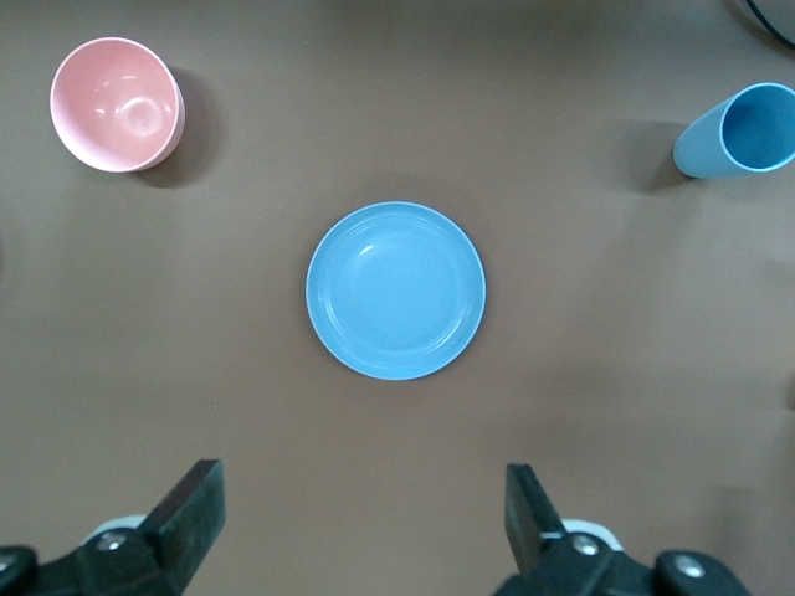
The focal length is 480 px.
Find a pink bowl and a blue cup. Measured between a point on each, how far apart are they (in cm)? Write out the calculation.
Pink bowl: pixel (116, 103), depth ~ 53.9 cm
Blue cup: pixel (739, 130), depth ~ 50.6 cm
Gap across the image ~ 68.4 cm
Depth gap = 53.9 - 50.6 = 3.3 cm
Distance = sqrt(gap across the image**2 + depth gap**2) = sqrt(68.4**2 + 3.3**2) = 68.5 cm
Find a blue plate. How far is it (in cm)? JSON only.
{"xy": [395, 291], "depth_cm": 55.5}
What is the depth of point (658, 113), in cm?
53.4
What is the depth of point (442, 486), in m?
0.578
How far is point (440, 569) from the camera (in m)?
0.588
